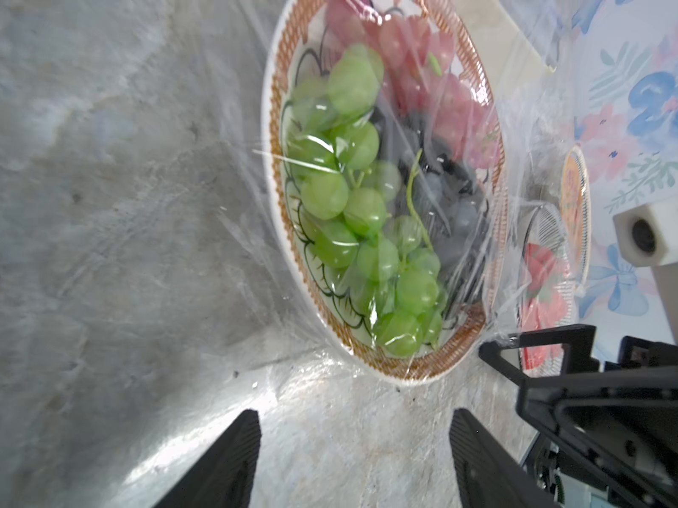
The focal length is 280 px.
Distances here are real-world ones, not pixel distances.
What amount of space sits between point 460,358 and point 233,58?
0.184 meters

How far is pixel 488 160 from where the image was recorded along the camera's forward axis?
7.24 inches

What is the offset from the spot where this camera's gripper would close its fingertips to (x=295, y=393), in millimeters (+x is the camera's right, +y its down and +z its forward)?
(-27, 11, 44)

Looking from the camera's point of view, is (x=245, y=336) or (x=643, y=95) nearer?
(x=245, y=336)

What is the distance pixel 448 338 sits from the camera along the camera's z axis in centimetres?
16.7

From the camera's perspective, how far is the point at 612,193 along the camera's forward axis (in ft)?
1.836

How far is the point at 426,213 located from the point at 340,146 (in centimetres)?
5.5

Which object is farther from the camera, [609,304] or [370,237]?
[609,304]

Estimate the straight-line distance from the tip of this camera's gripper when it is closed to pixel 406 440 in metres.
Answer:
0.124

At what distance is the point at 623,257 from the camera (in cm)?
16.3

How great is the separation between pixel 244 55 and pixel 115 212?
3.13 inches

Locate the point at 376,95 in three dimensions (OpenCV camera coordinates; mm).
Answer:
(16, -59, 114)

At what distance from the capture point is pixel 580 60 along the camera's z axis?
1.894 feet

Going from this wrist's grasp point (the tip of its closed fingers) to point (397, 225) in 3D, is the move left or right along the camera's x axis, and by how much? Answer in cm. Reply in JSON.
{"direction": "right", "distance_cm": 2.0}

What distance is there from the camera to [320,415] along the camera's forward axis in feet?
0.486

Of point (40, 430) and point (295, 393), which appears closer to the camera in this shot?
point (40, 430)

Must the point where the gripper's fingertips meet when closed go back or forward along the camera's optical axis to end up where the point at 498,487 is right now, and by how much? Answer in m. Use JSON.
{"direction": "back", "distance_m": 0.032}

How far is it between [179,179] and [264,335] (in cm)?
6.8

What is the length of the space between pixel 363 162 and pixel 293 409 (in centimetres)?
11.2

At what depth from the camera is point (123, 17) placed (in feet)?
0.331

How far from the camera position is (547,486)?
14.05 inches

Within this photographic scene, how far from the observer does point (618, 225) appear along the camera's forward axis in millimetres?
160

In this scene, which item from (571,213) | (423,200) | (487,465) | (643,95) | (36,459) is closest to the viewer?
(487,465)

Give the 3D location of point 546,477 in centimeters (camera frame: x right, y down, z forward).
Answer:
(27.9, 28.1, 35.9)

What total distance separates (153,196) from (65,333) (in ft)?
0.155

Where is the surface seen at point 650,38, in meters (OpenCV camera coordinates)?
(0.582, -0.377, 0.500)

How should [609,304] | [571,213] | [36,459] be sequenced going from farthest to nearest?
[609,304] → [571,213] → [36,459]
